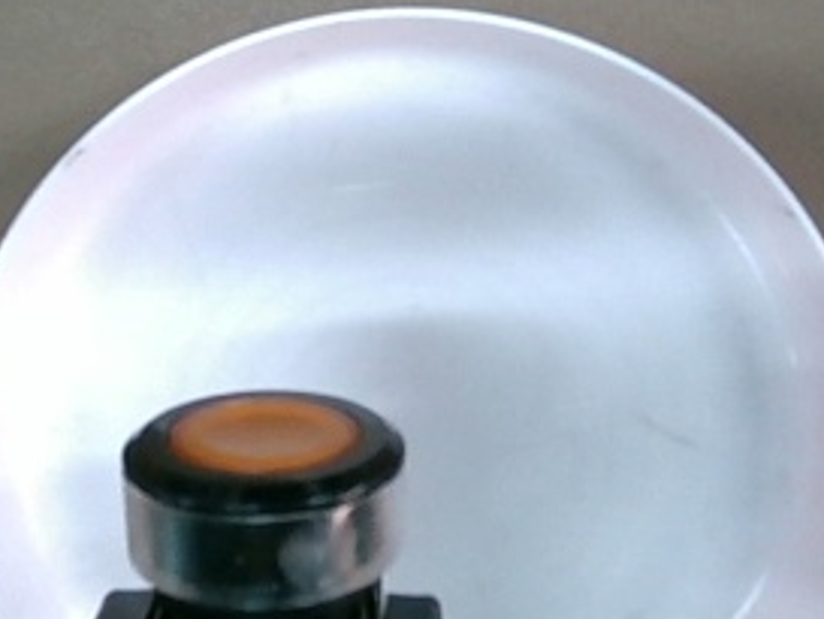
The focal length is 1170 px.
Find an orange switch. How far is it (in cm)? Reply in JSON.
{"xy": [261, 526], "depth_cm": 13.1}
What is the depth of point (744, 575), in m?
0.246
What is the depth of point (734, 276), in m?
0.231
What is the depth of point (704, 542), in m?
0.248
